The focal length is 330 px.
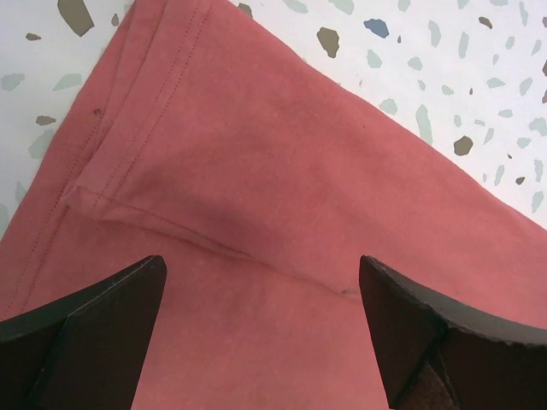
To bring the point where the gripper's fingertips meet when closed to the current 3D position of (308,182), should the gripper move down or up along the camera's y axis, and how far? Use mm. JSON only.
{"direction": "up", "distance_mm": 41}

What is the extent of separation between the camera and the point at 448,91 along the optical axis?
24.6 cm

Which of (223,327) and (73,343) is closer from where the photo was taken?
(73,343)

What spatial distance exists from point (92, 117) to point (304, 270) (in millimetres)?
154

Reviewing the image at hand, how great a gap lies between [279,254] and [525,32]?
10.41 inches

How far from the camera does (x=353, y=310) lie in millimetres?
235

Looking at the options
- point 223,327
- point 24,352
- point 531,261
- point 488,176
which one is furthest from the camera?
point 531,261

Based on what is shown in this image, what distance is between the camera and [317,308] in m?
0.226

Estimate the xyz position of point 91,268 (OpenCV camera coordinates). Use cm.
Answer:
(-10.4, 3.4, 18.3)

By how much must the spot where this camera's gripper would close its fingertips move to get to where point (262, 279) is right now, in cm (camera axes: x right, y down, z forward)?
(-0.2, 2.2, 6.5)

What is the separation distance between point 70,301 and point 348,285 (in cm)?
17.8

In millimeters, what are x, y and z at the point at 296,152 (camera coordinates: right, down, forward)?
(11, -35, 214)

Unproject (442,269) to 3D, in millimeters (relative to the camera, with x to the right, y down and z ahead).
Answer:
(126, 48, 256)

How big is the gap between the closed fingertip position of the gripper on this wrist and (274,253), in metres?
0.066

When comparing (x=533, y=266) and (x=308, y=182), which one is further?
(x=533, y=266)

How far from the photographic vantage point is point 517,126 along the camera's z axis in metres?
0.268

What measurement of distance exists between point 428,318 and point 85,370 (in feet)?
0.291

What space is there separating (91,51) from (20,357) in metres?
0.166

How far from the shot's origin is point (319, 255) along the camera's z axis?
22.4 cm

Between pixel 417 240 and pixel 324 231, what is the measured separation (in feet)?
0.252

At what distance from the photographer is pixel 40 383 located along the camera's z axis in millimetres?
70

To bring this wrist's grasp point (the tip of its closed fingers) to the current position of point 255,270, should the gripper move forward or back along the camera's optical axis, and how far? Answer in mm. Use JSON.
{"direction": "forward", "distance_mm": 63}

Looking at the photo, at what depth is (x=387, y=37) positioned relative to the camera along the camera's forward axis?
22.8 cm

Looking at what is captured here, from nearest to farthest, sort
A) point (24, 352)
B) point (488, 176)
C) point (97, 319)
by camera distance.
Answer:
point (24, 352), point (97, 319), point (488, 176)

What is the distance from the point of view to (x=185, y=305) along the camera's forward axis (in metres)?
0.200

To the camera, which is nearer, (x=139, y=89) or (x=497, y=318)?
(x=497, y=318)

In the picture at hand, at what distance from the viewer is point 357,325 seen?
23.7 cm
